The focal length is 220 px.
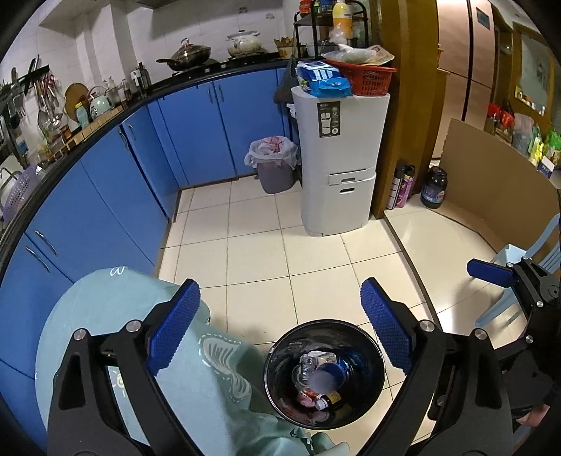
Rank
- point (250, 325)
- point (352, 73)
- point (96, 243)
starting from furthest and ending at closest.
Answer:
point (250, 325) > point (96, 243) > point (352, 73)

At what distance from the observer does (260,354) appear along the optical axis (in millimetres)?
488

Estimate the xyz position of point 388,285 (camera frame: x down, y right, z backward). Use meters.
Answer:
(0.270, 0.488, -0.861)

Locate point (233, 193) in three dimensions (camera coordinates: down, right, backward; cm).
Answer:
(-21.7, -31.9, -144.1)

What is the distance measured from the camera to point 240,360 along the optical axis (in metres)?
0.379

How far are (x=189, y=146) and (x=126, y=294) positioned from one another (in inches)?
48.26

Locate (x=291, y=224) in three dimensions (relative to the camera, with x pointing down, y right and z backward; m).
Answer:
(-0.004, 0.062, -1.185)

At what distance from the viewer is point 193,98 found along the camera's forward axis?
3.452 ft

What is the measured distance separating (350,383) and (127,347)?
0.560 meters

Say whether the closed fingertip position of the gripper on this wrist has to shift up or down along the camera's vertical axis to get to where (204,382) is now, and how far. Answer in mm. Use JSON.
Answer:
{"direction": "down", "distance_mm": 156}

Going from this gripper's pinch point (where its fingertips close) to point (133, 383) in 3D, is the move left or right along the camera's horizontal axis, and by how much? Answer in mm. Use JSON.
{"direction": "left", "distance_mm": 45}

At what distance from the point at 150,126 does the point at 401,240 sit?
1.588m

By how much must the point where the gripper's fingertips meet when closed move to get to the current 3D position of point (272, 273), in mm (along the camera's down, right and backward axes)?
(189, -35, -854)

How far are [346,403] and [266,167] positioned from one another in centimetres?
119.4

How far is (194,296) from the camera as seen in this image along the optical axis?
104 mm

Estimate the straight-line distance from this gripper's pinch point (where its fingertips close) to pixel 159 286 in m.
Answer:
0.277

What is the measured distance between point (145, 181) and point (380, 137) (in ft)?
3.909

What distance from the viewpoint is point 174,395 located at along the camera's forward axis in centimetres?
18.4

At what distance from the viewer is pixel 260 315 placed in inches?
33.35

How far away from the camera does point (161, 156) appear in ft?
4.020

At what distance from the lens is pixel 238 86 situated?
105.0cm

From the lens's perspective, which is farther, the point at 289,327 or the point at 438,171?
the point at 438,171

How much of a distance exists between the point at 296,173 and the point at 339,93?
0.850m

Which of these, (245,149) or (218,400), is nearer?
(218,400)

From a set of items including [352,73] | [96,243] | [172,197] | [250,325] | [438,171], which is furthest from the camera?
[172,197]

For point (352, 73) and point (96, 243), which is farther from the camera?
point (96, 243)

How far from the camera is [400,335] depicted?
0.067m
